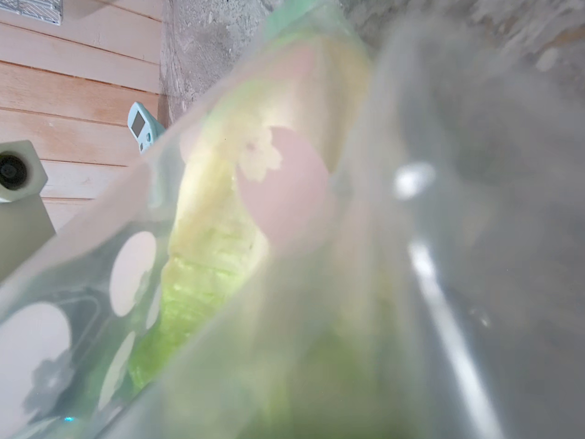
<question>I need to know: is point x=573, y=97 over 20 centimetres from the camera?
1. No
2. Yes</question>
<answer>1</answer>
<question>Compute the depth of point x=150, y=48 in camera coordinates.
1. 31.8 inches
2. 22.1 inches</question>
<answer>2</answer>
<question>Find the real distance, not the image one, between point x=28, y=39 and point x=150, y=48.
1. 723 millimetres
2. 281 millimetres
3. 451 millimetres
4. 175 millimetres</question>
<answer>4</answer>
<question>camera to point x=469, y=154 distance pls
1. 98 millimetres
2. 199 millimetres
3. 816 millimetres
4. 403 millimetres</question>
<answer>1</answer>
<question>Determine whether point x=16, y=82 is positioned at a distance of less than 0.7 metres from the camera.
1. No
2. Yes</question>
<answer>2</answer>
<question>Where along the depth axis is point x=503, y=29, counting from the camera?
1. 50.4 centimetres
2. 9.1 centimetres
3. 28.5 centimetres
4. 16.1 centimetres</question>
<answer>2</answer>
